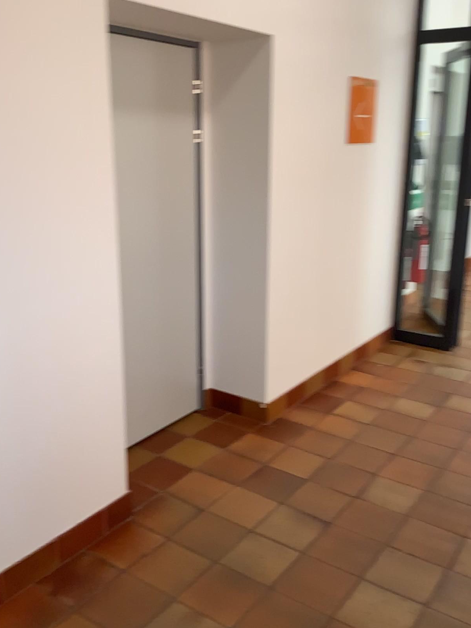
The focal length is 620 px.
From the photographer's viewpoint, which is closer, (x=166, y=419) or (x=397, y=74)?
(x=166, y=419)

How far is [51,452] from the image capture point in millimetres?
2357

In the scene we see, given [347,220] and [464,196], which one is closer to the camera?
[347,220]

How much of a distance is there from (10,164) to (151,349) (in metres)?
1.55

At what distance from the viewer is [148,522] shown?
2705mm

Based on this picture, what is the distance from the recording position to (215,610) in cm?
222

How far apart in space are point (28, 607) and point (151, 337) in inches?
58.2

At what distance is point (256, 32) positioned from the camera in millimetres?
2946

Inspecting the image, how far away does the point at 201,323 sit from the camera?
3746 mm

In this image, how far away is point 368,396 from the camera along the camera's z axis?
401 cm

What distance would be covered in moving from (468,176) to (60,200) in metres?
3.46

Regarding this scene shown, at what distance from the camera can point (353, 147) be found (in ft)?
13.2

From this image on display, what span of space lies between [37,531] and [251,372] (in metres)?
1.61

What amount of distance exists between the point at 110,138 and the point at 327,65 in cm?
148

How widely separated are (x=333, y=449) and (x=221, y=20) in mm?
2189

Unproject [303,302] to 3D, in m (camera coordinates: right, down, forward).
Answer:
(0.42, -0.07, 3.81)

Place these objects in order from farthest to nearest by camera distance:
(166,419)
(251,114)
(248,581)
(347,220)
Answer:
(347,220) → (166,419) → (251,114) → (248,581)

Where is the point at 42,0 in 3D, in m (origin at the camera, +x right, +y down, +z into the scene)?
(-0.62, -1.01, 1.99)

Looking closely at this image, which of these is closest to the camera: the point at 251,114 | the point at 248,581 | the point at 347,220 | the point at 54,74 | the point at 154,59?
the point at 54,74

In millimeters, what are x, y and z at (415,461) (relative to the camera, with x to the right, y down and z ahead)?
(927, 757, 3214)

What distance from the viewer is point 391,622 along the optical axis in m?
2.17

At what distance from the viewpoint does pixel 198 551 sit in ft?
8.28

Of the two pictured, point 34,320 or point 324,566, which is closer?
point 34,320
